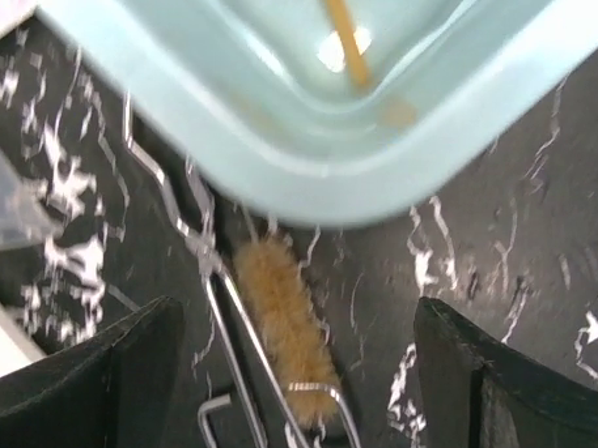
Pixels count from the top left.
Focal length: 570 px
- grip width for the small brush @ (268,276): 2.5 centimeters
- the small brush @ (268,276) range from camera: 24.1 centimeters
